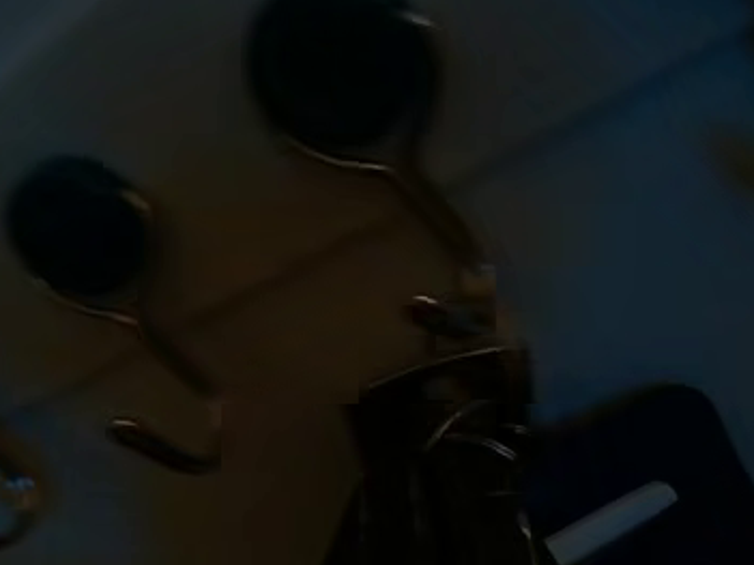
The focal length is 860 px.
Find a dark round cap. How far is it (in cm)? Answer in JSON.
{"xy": [74, 228], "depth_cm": 11.1}
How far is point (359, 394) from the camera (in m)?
0.118
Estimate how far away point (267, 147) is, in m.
0.102
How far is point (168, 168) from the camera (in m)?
0.107
